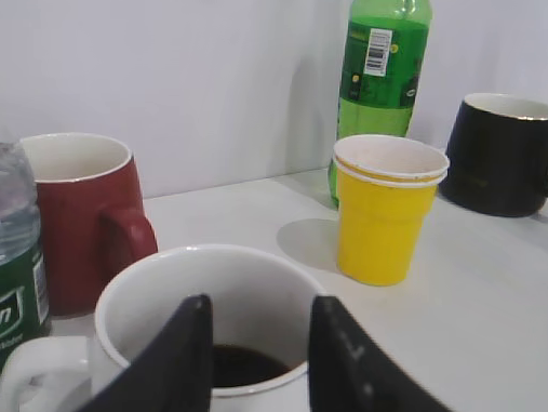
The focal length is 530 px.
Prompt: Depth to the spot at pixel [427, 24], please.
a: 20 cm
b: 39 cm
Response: b: 39 cm

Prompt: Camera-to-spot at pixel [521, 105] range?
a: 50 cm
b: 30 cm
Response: a: 50 cm

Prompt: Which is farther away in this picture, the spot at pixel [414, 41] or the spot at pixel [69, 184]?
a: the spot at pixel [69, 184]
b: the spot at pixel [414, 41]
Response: b: the spot at pixel [414, 41]

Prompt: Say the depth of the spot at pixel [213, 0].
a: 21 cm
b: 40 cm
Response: b: 40 cm

